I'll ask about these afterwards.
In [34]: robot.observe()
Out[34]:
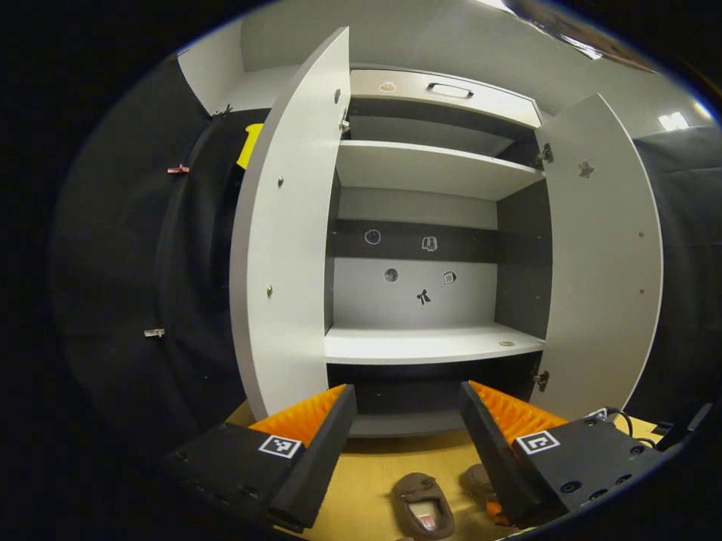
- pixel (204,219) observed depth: 81.3 cm
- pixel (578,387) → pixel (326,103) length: 67.4 cm
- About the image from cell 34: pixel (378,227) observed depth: 67.4 cm
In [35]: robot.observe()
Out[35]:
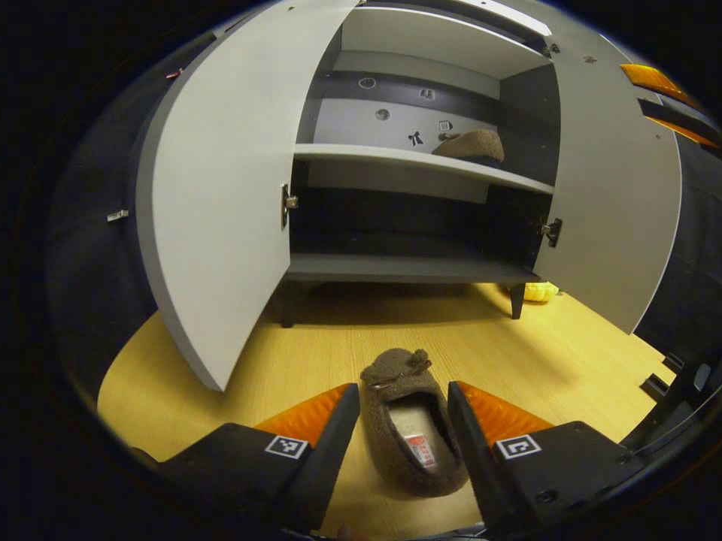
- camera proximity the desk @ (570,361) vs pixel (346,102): the desk @ (570,361)
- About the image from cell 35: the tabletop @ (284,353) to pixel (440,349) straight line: 25.2 cm
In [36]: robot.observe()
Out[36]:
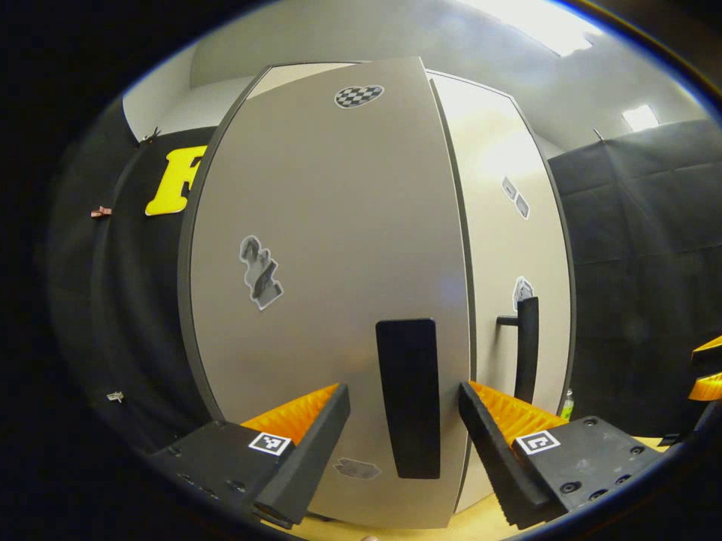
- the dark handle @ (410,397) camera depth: 12.8 cm
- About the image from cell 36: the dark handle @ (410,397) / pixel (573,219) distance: 137.8 cm
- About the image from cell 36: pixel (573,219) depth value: 87.9 cm
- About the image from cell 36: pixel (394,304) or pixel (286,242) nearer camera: pixel (394,304)
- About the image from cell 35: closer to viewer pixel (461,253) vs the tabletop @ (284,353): the tabletop @ (284,353)
